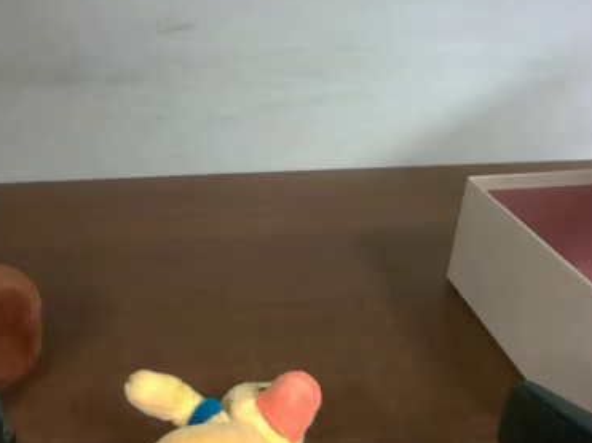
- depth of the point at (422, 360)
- 0.353 meters, roughly.
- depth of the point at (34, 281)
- 0.409 meters, roughly.
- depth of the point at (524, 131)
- 0.647 meters, roughly.
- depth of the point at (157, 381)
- 0.241 meters, roughly.
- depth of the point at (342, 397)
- 0.321 meters, roughly.
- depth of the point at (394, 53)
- 0.573 meters, roughly.
